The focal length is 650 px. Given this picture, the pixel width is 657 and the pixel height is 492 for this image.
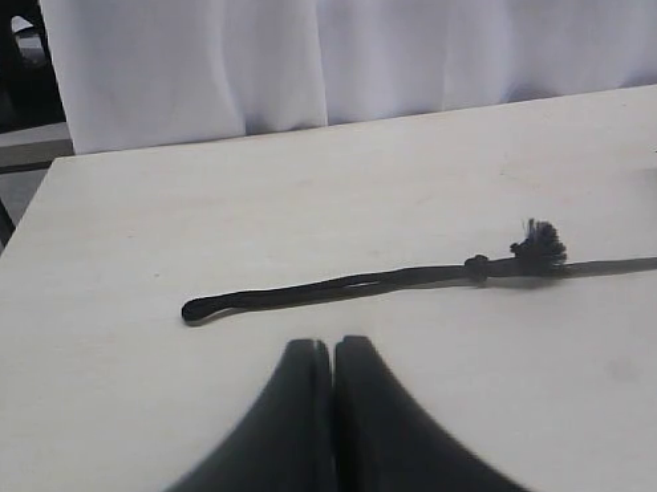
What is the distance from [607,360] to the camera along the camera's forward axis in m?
0.380

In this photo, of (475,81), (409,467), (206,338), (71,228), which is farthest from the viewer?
(475,81)

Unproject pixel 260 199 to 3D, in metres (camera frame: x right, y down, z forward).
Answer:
(-0.059, -0.041, 0.570)

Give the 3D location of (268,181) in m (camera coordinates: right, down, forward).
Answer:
(-0.055, -0.059, 0.595)

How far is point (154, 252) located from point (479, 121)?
347 mm

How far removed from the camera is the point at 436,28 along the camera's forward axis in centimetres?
63.3

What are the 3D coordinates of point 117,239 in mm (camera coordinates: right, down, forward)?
(-173, -5, 537)

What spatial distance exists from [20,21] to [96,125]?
19.2 centimetres

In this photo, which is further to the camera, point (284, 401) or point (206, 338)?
point (206, 338)

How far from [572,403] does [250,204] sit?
12.27 inches

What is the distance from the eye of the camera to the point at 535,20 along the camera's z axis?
64.0 centimetres

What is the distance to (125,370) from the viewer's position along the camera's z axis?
1.346 ft

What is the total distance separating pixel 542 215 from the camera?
507 millimetres

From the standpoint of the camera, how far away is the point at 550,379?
0.372 m

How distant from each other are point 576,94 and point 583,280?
1.054 feet

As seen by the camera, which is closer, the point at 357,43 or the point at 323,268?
the point at 323,268

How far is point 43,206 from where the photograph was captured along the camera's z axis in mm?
596

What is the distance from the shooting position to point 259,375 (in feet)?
1.297

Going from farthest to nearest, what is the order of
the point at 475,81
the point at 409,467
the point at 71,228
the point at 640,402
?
the point at 475,81
the point at 71,228
the point at 640,402
the point at 409,467

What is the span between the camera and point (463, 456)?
77 mm

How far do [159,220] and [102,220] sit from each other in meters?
0.052

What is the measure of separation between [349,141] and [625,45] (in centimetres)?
29.6

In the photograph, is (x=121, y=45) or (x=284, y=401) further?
(x=121, y=45)
